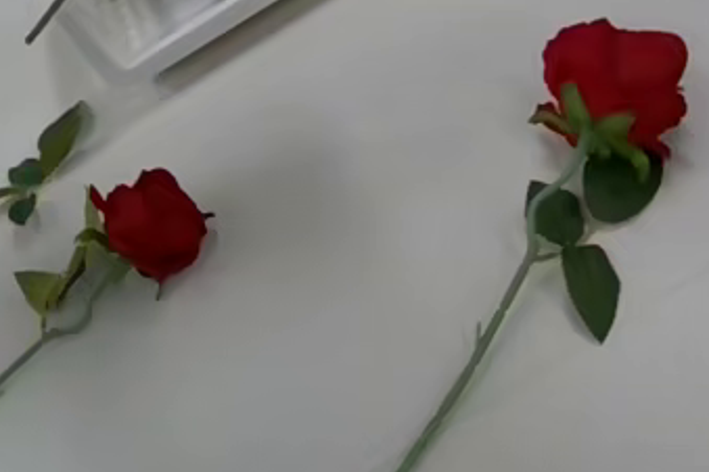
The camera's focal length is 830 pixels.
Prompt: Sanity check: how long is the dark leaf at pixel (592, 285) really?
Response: 1.8 inches.

